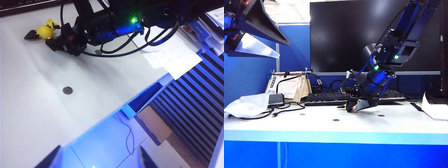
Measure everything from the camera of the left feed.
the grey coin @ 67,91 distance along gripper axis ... 19.8 centimetres
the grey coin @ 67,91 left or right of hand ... left
